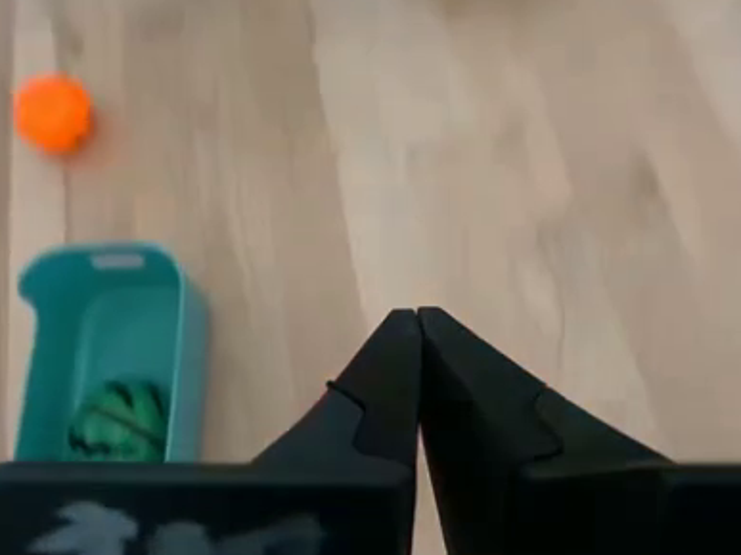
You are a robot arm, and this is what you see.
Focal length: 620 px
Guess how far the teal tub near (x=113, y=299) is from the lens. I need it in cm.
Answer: 39.5 cm.
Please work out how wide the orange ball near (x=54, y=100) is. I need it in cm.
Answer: 4.8 cm.
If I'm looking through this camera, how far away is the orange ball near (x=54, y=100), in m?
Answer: 0.415 m.
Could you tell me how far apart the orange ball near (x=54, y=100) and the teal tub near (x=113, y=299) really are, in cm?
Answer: 14.1 cm.
